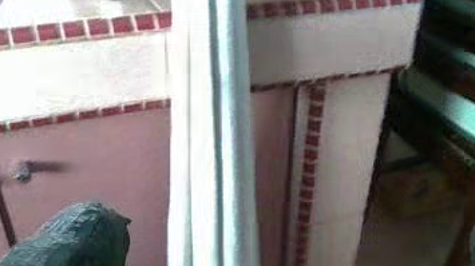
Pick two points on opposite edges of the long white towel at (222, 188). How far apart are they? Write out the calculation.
Real span ≈ 8.2 cm
Edges: (170, 188), (253, 188)
Span in the image = 253 - 170 = 83 px
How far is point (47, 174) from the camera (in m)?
0.546
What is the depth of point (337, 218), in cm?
73.7
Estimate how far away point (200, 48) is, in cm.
43.5
